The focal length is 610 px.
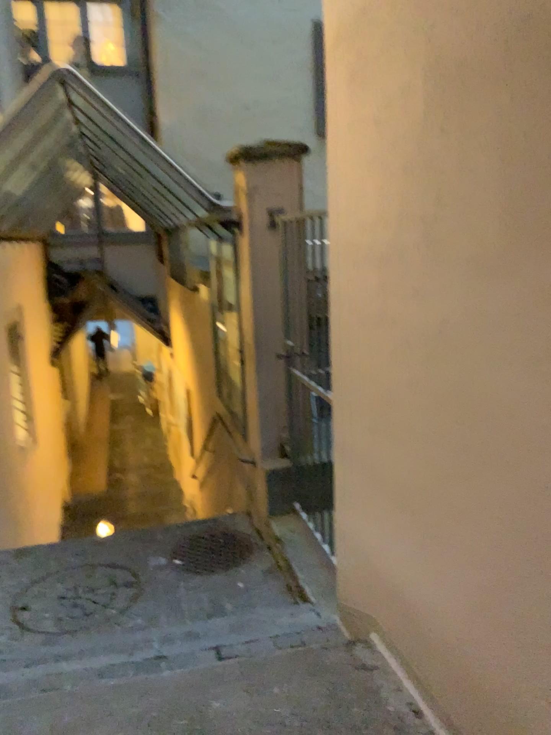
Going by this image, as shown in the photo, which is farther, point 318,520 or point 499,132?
point 318,520

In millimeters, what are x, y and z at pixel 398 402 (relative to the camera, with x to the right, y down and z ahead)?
(353, 121, 1735)

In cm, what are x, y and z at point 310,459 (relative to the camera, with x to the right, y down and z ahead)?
(19, 54, 332)

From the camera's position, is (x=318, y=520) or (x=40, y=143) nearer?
(x=318, y=520)

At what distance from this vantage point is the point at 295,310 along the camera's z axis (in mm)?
3471

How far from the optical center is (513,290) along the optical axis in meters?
1.09

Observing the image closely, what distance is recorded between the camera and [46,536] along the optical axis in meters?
4.00

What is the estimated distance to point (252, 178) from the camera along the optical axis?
3523mm

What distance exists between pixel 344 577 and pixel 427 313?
1226 millimetres

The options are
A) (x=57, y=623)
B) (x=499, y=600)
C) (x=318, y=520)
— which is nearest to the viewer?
(x=499, y=600)

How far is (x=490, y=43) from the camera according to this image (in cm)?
117

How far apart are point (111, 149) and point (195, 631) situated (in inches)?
120

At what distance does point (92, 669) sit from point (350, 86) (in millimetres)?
2153

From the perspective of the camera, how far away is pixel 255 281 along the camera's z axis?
3.60m

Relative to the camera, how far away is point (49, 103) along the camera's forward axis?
349cm

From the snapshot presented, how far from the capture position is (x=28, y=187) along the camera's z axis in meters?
3.99

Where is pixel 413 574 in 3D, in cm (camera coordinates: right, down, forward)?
(39, 61, 173)

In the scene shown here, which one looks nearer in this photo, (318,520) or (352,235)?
(352,235)

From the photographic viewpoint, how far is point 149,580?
3.44m

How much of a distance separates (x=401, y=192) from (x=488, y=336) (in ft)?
1.77

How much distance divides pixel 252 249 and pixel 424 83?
2.21 meters

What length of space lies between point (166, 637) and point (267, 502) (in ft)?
4.03

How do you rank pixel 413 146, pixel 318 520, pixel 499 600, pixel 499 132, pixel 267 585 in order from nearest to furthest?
pixel 499 132, pixel 499 600, pixel 413 146, pixel 267 585, pixel 318 520
